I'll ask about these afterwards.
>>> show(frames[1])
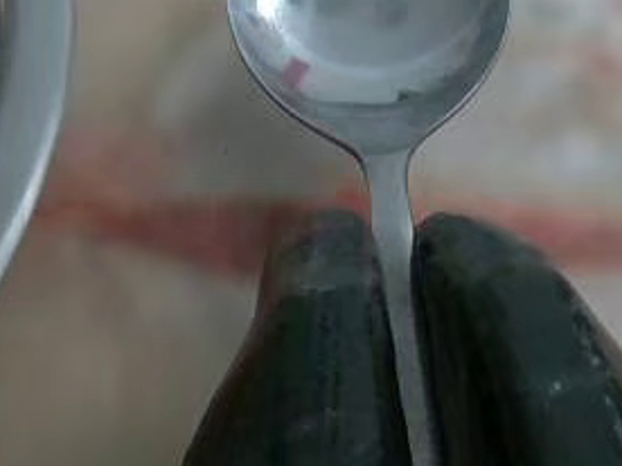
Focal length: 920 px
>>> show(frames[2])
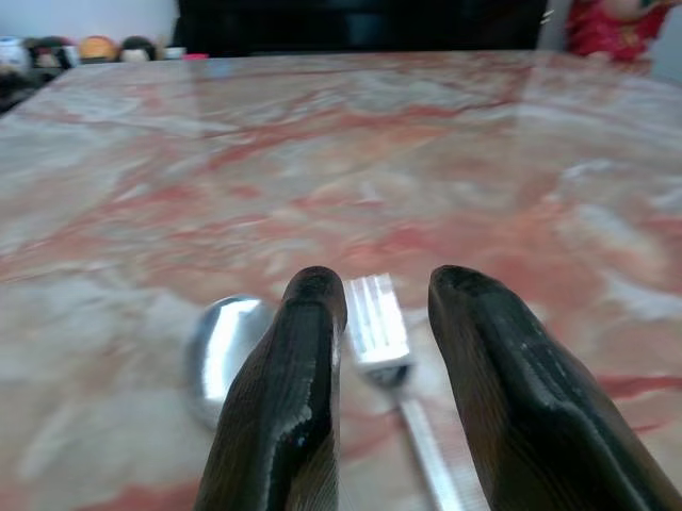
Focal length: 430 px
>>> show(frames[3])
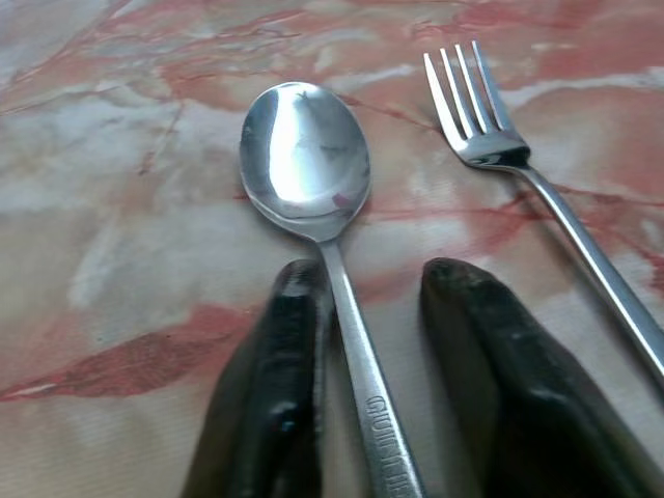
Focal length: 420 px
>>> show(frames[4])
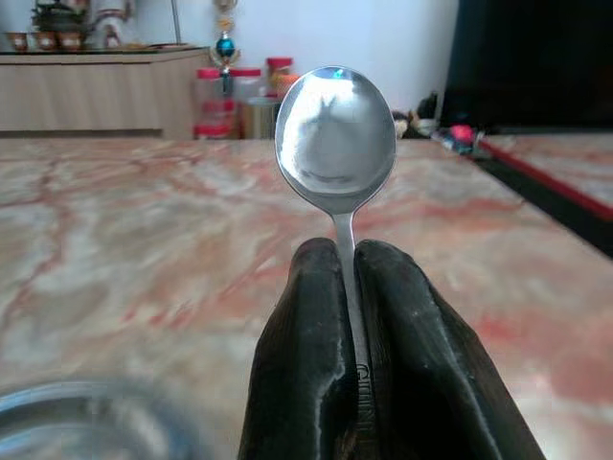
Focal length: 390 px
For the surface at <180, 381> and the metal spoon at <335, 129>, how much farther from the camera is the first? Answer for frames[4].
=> Roughly 0.119m farther from the camera.
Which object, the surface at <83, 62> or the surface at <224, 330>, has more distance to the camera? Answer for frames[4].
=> Farther: the surface at <83, 62>
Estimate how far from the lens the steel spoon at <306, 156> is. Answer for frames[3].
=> Approximately 0.124m.
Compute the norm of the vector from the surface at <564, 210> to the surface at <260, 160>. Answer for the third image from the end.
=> Looks like 0.244m.
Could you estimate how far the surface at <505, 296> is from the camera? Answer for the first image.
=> Somewhere near 0.075m.
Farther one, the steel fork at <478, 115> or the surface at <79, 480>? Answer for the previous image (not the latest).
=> The steel fork at <478, 115> is further.
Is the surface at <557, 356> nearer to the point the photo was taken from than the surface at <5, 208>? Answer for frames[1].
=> yes
